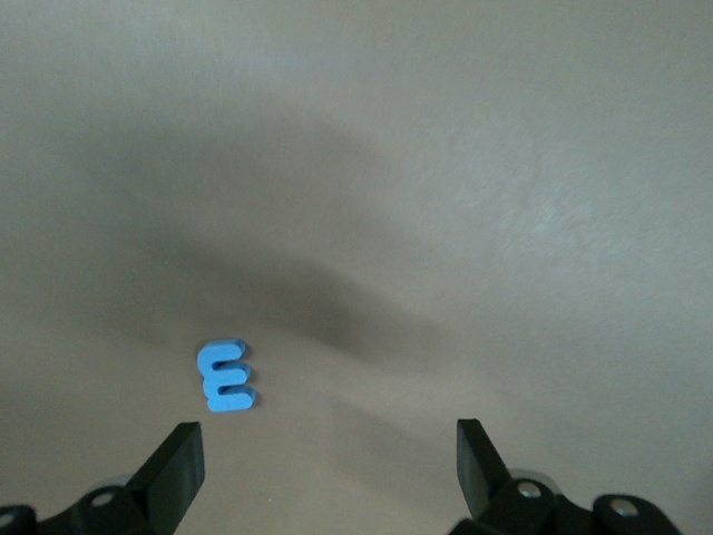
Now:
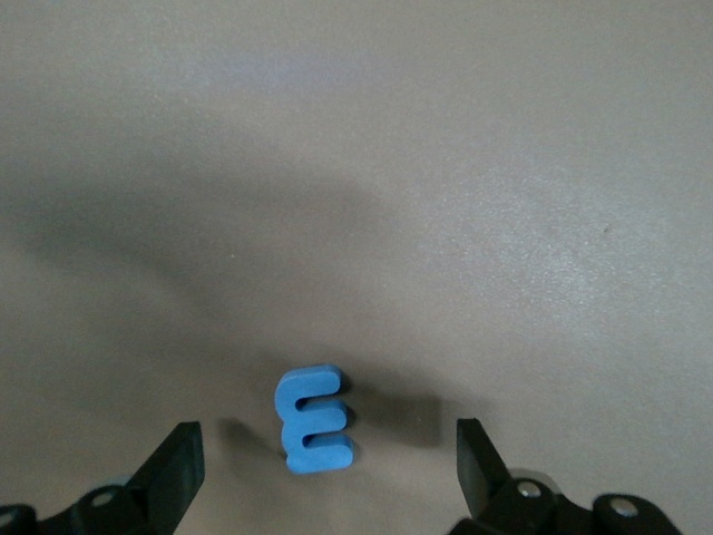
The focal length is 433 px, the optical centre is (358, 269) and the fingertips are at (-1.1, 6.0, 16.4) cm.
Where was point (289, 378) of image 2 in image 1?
[207, 348]
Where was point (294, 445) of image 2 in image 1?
[212, 393]
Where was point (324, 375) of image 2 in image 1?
[232, 347]
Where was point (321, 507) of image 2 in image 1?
[231, 436]
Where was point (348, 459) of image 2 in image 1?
[249, 403]
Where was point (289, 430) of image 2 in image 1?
[208, 383]
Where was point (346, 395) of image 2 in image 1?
[248, 358]
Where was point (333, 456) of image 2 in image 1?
[239, 401]
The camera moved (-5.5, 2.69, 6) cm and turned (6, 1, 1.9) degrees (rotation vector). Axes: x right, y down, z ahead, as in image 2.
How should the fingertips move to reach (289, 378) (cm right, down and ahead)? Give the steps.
Same point in image 1: (207, 348)
Lens distortion: small
With the camera's turn undone = (207, 348) rotated by (-6, -1, -1.9) degrees = (198, 402)
Parallax in x = 198 − 289 = -91 px
Pixels from centre = 198 − 358 = -160 px
Depth = (focal length × move right − pixels from centre × move ahead) ÷ parallax = (433 × (-5.5) − (-160) × 6) ÷ (-91) = (-2381.5 − (-960)) ÷ (-91) = -1421.5 ÷ (-91) = 15.6 cm
Right of the camera = (x − centre x) × depth ÷ focal length = (289 − 358) × 15.6 ÷ 433 = -2.5 cm
Down from the camera = (y − centre y) × depth ÷ focal length = (378 − 269) × 15.6 ÷ 433 = 3.9 cm
Offset = (right, down, depth) − fingertips = (-2.5, 3.9, 15.6) − (-1.1, 6.0, 16.4) = (-1.4, -2.1, -0.8) cm
Would closing now pinch that exact spot? no
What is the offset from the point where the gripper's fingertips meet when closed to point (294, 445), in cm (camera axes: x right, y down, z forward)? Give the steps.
Same point in image 1: (212, 393)
Lens distortion: small
With the camera's turn undone = (212, 393) rotated by (-6, -1, -1.9) degrees = (203, 450)
Parallax in x = 203 − 294 = -91 px
Pixels from centre = 203 − 358 = -155 px
Depth = (focal length × move right − pixels from centre × move ahead) ÷ parallax = (433 × (-5.5) − (-155) × 6) ÷ (-91) = (-2381.5 − (-930)) ÷ (-91) = -1451.5 ÷ (-91) = 16.0 cm
Right of the camera = (x − centre x) × depth ÷ focal length = (294 − 358) × 16.0 ÷ 433 = -2.4 cm
Down from the camera = (y − centre y) × depth ÷ focal length = (445 − 269) × 16.0 ÷ 433 = 6.5 cm
Offset = (right, down, depth) − fingertips = (-2.4, 6.5, 16.0) − (-1.1, 6.0, 16.4) = (-1.3, 0.5, -0.4) cm
Would closing now pinch that exact spot? yes
